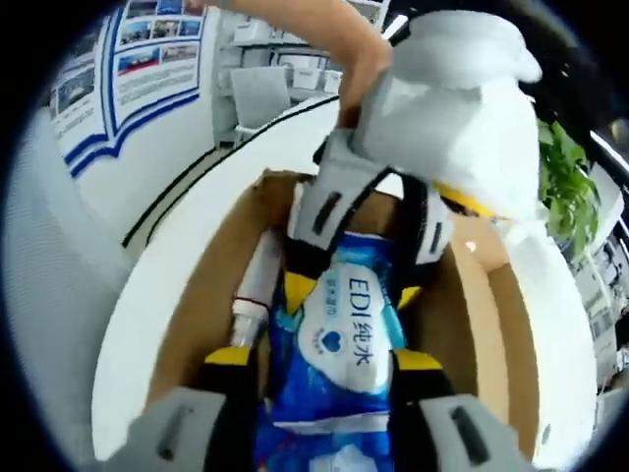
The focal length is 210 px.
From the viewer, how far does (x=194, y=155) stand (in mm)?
1579

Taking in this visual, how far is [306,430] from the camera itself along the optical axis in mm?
89

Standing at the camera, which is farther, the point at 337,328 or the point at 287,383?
the point at 337,328

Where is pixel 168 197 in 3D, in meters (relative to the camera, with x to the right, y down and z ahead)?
(-1.337, -0.479, 1.361)

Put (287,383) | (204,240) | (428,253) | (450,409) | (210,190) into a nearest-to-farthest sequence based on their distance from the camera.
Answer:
(450,409) → (287,383) → (428,253) → (204,240) → (210,190)

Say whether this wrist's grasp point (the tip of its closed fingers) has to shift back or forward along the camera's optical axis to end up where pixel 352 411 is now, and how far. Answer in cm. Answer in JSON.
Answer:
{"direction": "back", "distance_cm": 2.5}

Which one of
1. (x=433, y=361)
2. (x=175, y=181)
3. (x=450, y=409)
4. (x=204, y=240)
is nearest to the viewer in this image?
(x=450, y=409)

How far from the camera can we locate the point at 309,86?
5.063 ft

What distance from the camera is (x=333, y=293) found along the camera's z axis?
163 millimetres

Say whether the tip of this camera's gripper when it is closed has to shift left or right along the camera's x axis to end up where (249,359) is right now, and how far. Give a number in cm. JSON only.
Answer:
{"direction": "left", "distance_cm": 4.8}

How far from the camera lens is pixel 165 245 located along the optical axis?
0.20m

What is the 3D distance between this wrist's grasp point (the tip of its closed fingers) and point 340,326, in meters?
0.02

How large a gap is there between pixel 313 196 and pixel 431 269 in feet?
0.36

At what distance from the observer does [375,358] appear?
13.2 cm

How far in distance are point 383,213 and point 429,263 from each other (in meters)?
0.06

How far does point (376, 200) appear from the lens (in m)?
0.16

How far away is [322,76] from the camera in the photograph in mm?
1459

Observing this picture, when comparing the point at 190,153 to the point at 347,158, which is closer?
the point at 347,158

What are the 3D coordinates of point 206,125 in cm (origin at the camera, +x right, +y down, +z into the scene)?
(-118.9, -129.2, 155.2)

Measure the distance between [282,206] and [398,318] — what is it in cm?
13.6

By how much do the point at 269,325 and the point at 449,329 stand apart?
127 millimetres

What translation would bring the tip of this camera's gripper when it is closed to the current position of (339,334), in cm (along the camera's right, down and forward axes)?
(0.0, 0.4, 1.3)

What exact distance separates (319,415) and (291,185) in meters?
0.17

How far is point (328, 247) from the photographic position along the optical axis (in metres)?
0.12

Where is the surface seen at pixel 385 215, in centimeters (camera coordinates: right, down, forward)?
(5.3, -3.2, 17.1)

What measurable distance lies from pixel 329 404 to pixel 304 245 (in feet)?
0.34

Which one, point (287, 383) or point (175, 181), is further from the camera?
point (175, 181)
